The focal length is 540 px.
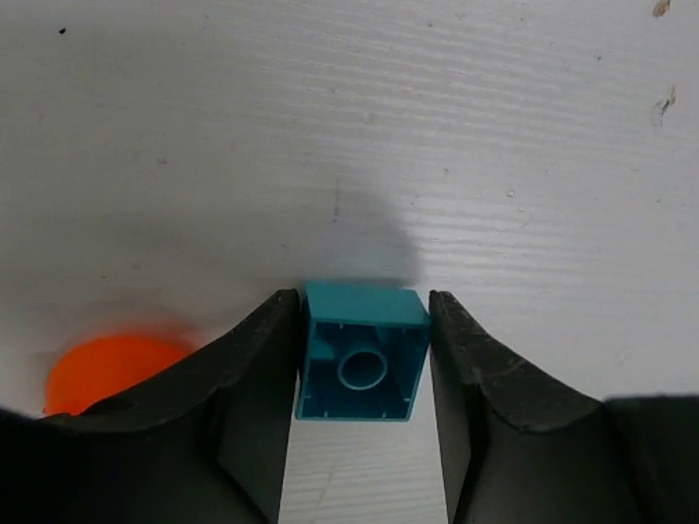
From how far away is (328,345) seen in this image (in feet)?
0.470

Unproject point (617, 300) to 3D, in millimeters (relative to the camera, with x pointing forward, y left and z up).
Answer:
(175, -89, -13)

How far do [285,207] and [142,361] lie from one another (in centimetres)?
5.4

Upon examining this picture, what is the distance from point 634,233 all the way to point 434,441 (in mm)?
95

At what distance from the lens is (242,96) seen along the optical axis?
128mm

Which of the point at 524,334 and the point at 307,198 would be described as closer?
the point at 307,198

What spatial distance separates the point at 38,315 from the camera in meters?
0.142

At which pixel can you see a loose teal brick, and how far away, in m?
(362, 372), 0.144 m

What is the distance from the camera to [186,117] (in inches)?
5.04

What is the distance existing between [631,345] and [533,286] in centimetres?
5.0

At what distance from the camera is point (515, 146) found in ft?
0.476

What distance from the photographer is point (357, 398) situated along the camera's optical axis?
14.7 cm

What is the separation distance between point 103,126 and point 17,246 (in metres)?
0.037

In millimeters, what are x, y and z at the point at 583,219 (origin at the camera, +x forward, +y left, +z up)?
(159, -71, 13)

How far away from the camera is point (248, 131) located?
0.432 feet

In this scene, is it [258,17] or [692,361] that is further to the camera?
[692,361]

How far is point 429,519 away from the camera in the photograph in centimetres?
20.3

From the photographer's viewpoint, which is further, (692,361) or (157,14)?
(692,361)
